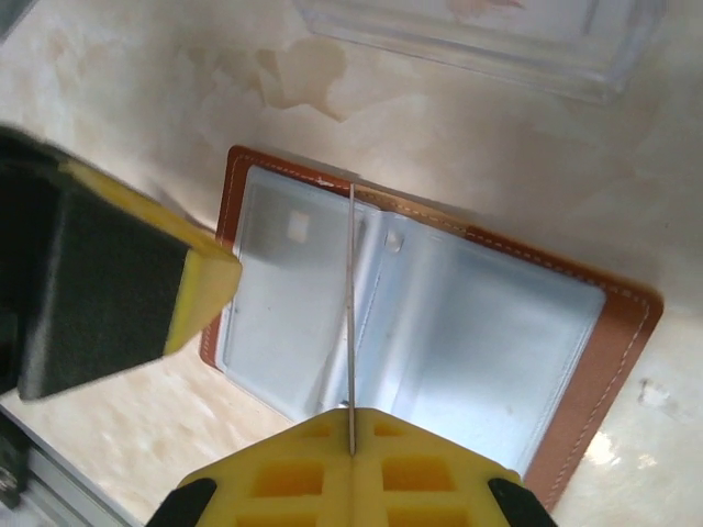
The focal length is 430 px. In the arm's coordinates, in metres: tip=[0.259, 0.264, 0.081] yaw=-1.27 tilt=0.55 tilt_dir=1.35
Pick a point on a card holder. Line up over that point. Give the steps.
Card holder: at (499, 345)
Where the gripper would land: (437, 343)
Error right in the picture ~ 0.021 m
Error up in the picture ~ 0.002 m
Picture right, in the arm's axes = (cos(yaw), sin(yaw)) = (cos(-1.27), sin(-1.27)) = (0.296, -0.955)
Picture up, in the arm's axes = (-sin(yaw), cos(yaw)) = (0.955, 0.296)
Move = error right * picture right + error up * picture up = 0.021 * (0.296, -0.955) + 0.002 * (0.955, 0.296) = (0.008, -0.019) m
Goal = tip + move = (0.259, 0.264) + (0.008, -0.019) = (0.267, 0.245) m
Distance to move = sqrt(0.008**2 + (-0.019)**2) = 0.021 m
Lined up to begin with (within 0.02 m)? 0.021 >= 0.02, so no
